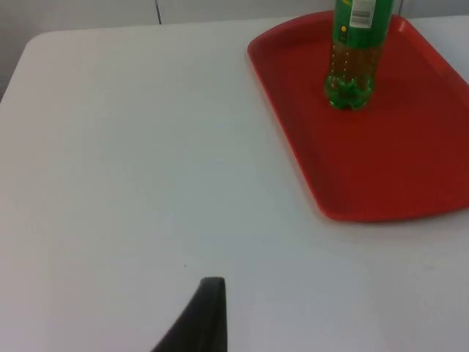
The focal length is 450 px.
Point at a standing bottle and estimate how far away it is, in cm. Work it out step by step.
Pixel: (352, 51)
Opposite edges: (331, 50), (381, 56)
Size in the image = sqrt((381 - 331)^2 + (56 - 50)^2) = 50 px
Real size: about 6.0 cm
Distance from the camera = focal length * real size / size in the image = 450 * 6.0 / 50 = 54.0 cm
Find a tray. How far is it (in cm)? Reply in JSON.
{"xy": [382, 183], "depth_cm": 50.6}
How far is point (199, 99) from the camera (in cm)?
61.6
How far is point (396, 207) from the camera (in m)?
0.481
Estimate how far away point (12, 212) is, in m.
0.497
